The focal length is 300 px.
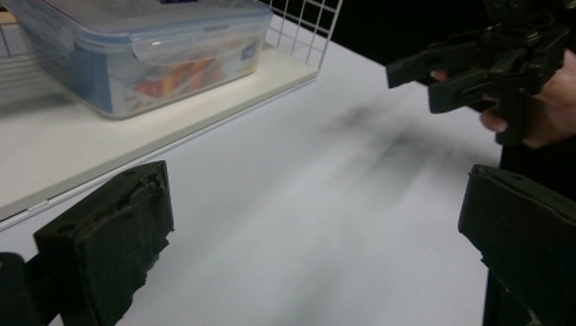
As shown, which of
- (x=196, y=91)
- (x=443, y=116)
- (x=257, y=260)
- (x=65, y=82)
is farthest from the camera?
(x=443, y=116)

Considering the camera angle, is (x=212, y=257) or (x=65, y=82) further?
(x=65, y=82)

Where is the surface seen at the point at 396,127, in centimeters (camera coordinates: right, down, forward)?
(13.3, -4.5, 36.4)

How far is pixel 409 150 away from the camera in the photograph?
0.329 metres

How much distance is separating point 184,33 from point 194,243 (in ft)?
0.508

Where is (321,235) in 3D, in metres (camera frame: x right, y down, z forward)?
(0.023, 0.051, 0.209)

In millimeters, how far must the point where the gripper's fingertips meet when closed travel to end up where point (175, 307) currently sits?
106

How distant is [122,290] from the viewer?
66 millimetres

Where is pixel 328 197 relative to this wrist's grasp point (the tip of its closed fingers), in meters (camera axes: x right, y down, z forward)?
(0.022, 0.026, 0.128)

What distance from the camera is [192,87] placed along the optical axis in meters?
0.269

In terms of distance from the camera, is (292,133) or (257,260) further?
(292,133)

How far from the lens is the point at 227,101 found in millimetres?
288

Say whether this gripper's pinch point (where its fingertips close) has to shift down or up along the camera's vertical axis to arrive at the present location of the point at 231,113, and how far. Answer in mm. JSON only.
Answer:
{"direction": "up", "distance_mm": 50}

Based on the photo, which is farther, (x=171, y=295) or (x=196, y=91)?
(x=196, y=91)

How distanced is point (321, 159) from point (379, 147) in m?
0.081

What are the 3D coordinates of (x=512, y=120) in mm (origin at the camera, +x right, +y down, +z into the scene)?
(217, -42, 283)

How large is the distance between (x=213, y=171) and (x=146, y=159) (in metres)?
0.050

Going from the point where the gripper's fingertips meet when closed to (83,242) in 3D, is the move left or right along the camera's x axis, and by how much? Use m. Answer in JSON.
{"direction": "left", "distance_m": 0.048}

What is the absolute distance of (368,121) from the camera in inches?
14.04

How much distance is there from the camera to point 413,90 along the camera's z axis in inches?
18.64

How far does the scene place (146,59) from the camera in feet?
0.680

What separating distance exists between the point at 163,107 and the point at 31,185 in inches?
4.44

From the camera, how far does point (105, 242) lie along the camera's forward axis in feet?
0.199

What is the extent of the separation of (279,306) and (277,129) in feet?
0.567

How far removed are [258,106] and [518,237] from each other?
0.272 m

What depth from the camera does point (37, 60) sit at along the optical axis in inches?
9.36

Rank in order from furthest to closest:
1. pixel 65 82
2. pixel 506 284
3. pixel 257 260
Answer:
pixel 65 82 > pixel 257 260 > pixel 506 284
